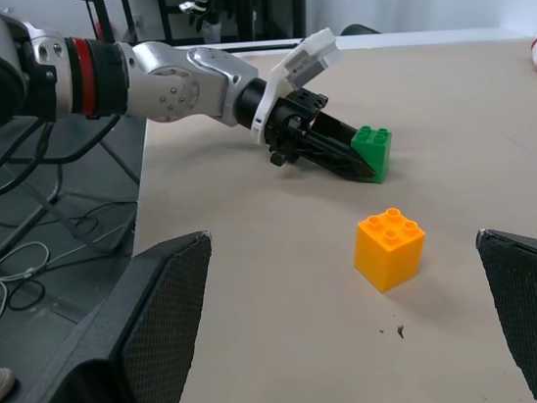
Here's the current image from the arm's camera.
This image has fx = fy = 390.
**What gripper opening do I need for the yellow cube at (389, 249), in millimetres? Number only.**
51

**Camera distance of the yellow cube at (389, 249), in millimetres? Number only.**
225

